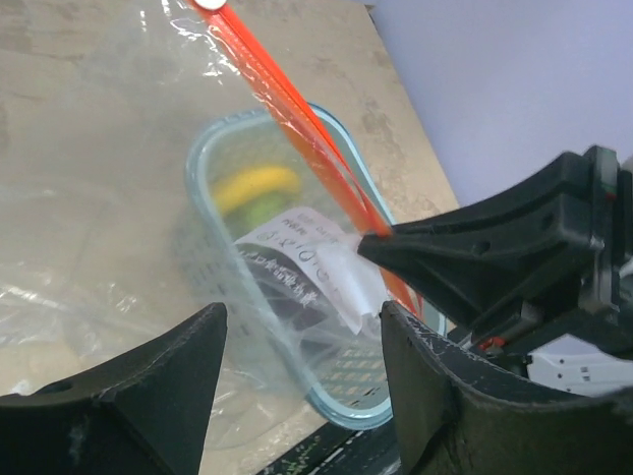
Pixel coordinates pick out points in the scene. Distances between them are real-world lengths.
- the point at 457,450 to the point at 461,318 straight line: 6.5 inches.
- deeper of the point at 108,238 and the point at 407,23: The point at 407,23.
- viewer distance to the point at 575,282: 6.5 inches.
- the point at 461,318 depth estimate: 8.7 inches.
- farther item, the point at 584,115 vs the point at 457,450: The point at 584,115.
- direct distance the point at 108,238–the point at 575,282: 16.5 inches.
